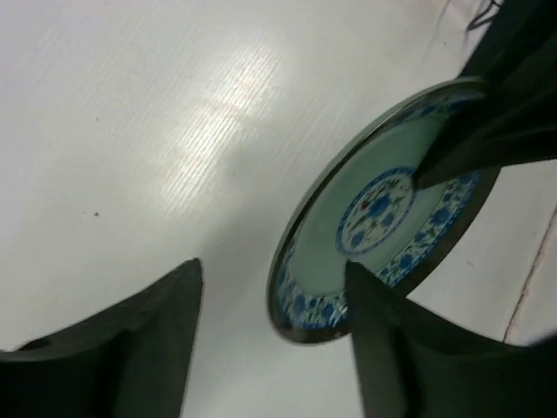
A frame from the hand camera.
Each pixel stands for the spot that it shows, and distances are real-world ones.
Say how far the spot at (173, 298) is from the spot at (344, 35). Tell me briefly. Somewhere around 34.5 centimeters.
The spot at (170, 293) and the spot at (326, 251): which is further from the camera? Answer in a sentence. The spot at (326, 251) is more distant.
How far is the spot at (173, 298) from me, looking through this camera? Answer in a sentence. It's roughly 11.2 centimeters from the lens.
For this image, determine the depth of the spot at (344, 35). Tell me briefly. Maybe 38.4 centimeters.
